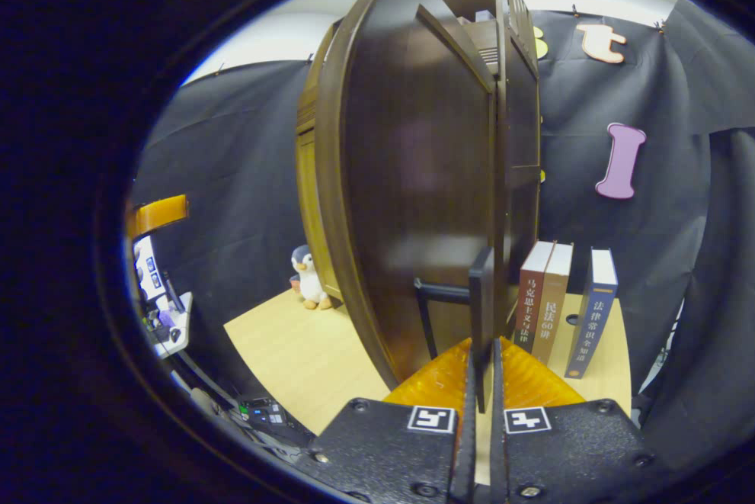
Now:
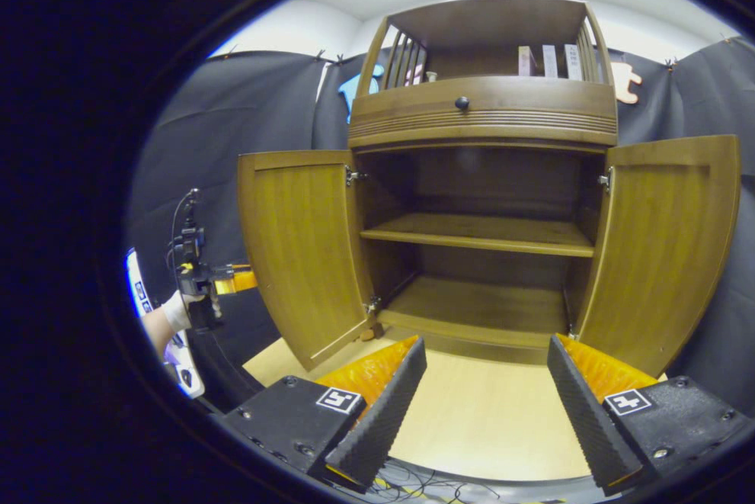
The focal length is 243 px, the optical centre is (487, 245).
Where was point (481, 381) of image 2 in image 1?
hidden
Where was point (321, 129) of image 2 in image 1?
hidden
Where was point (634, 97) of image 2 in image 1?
[618, 56]
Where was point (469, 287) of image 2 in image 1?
hidden
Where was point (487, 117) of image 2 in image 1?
hidden
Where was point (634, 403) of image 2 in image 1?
on the gripper
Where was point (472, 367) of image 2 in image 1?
hidden
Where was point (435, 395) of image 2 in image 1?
[349, 365]
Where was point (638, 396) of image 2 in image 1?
on the gripper
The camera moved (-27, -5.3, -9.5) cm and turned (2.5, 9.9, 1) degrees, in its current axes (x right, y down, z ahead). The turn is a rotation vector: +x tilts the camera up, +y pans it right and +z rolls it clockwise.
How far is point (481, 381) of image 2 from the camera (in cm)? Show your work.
Same point in image 1: hidden, so can't triangulate
Estimated depth ≈ 52.4 cm
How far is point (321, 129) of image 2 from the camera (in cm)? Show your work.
Same point in image 1: hidden, so can't triangulate
Estimated depth ≈ 81.2 cm
